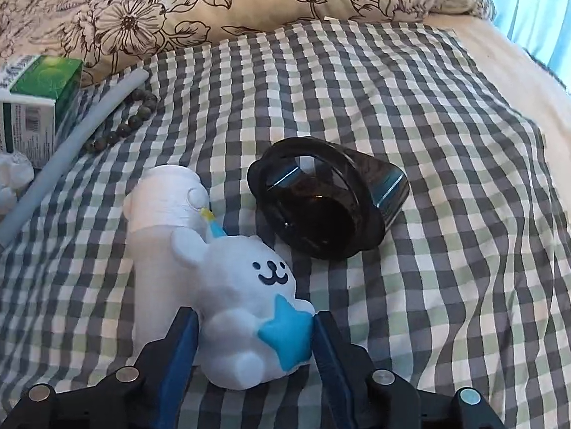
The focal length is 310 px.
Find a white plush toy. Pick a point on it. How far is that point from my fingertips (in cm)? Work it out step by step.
Where the fingertips would meet: at (257, 322), depth ≈ 12.9 cm
White plush toy: at (254, 322), depth ≈ 10.1 cm
Ahead = object depth − fingertip depth = 10.1 − 12.9 = -2.8 cm
Right of the fingertips ≈ -0.1 cm
Down from the fingertips ≈ -0.8 cm
Distance = √(ahead² + right² + down²) = √((-2.8)² + (-0.1)² + (-0.8)²) = 2.9 cm
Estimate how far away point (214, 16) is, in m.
0.256
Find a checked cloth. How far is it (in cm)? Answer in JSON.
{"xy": [478, 291], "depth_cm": 11.7}
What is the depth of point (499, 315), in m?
0.115
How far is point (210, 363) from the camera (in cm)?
10.5
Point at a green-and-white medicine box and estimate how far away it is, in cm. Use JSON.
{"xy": [30, 99], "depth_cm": 18.0}
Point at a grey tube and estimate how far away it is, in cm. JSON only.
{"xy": [60, 163], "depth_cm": 22.2}
